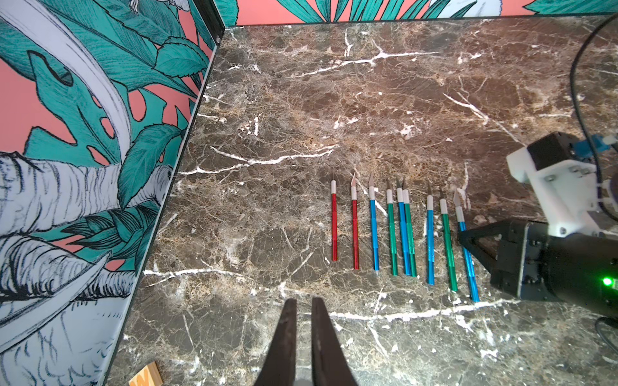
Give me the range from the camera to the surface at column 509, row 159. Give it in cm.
Depth: 23.2cm.

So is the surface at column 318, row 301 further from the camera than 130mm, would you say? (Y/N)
N.

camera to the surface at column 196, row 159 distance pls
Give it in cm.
Roughly 40.3cm.

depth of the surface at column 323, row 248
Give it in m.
I'd say 0.320m.

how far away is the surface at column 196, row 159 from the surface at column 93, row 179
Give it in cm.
Approximately 14.3cm.

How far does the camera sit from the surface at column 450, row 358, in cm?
I'd estimate 25.9cm.

